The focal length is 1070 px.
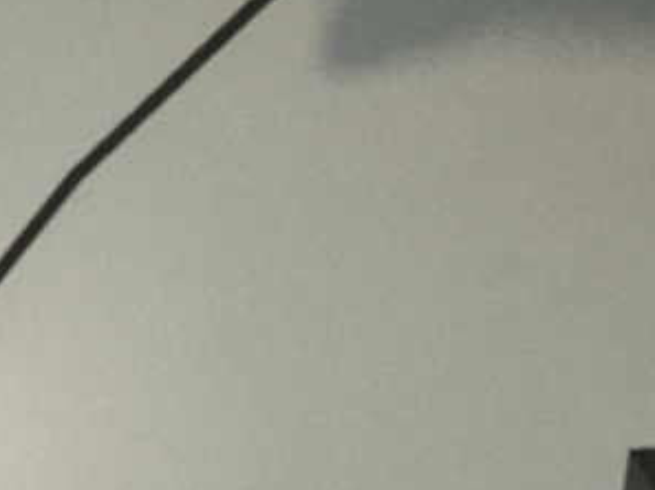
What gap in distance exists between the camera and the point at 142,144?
241 mm

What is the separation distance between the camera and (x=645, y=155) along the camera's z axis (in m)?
0.239

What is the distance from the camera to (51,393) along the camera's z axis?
253 millimetres

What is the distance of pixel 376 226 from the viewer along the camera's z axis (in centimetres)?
24.4

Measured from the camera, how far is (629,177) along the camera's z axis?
0.240 meters
